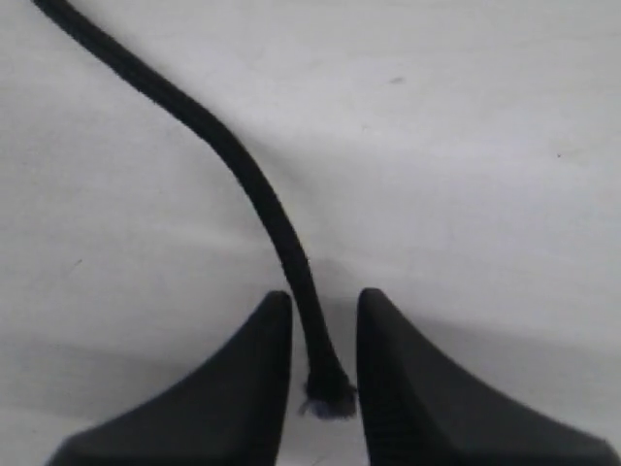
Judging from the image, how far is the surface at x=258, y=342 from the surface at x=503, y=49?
~12.7 cm
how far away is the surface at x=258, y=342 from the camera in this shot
~8.8 cm
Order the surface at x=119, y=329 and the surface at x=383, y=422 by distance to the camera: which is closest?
the surface at x=383, y=422
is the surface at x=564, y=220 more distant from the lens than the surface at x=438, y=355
yes
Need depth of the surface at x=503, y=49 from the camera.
~15.8 cm
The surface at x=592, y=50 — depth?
~15.9 cm
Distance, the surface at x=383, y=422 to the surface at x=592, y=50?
~14.1 cm
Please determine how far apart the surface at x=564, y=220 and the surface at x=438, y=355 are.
~10.4 cm
